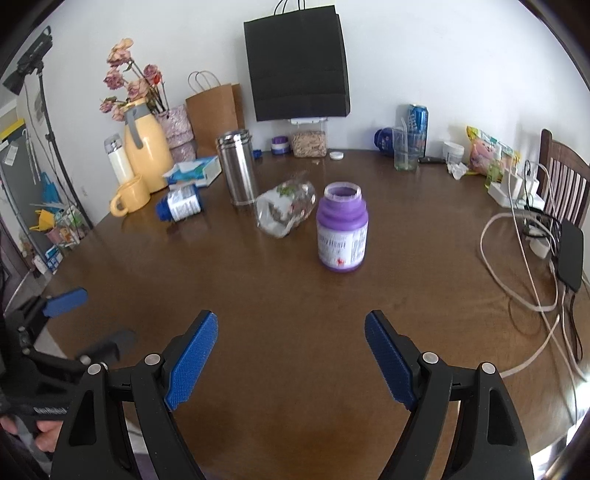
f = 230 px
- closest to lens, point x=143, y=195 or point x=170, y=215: Point x=170, y=215
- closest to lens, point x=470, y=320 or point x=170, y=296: Point x=470, y=320
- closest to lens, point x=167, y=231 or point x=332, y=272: Point x=332, y=272
